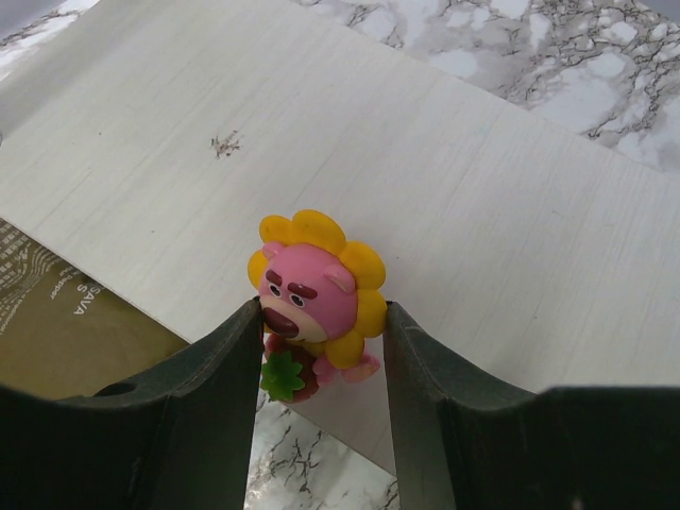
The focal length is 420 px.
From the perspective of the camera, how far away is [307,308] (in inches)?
5.13

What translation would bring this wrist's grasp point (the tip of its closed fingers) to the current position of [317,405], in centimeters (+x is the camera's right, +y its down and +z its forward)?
(-0.4, 4.1, 2.2)

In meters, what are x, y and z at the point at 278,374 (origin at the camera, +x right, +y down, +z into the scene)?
(-0.021, 0.038, 0.139)

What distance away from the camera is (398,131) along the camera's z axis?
0.223 m

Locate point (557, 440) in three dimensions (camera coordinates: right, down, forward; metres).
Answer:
(0.019, 0.016, 0.037)

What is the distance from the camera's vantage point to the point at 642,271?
19.6cm

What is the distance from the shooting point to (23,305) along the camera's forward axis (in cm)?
20.9

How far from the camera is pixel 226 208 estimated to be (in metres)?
0.202

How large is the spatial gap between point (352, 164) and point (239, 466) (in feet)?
0.499

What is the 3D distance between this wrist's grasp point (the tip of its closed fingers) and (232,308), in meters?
0.055

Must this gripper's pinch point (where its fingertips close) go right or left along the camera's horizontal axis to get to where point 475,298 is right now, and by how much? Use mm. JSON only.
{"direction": "right", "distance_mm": 67}

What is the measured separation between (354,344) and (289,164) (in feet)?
0.371

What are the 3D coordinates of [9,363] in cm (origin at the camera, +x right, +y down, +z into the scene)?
(-16.1, 5.0, 19.8)

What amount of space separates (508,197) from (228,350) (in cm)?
16.5

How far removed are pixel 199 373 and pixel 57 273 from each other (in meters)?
0.179

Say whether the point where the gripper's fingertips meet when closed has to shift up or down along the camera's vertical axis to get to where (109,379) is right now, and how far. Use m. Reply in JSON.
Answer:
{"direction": "down", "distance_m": 0.037}

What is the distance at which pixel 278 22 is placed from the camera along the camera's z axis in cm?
25.0

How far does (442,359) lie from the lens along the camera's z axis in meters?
0.092

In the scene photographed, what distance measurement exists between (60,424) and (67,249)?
0.180m

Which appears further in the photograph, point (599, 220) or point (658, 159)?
point (658, 159)

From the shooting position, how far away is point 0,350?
20.2cm

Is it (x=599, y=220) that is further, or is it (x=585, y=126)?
(x=585, y=126)

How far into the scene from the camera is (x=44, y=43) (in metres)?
0.324

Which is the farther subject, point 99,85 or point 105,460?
point 99,85

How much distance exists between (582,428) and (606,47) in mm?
413

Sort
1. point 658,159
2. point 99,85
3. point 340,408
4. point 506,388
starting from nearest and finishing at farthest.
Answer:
1. point 506,388
2. point 340,408
3. point 99,85
4. point 658,159

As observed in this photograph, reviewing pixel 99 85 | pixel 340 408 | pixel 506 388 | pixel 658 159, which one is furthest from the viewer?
pixel 658 159
